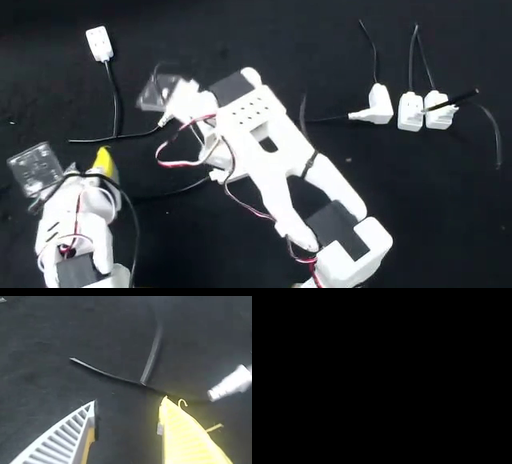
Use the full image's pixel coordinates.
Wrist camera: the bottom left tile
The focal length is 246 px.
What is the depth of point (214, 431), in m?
0.21
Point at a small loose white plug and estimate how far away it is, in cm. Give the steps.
Location: (232, 382)
Edge pixels: (228, 375), (241, 392)
Apparent size = √((241 - 228)² + (392 - 375)²) = 21 px
Physical size ≈ 2.0 cm
Distance = focal length · physical size / apparent size = 246 · 2.0 / 21 = 23.4 cm
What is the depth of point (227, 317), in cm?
28.6
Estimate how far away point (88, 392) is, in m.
0.20
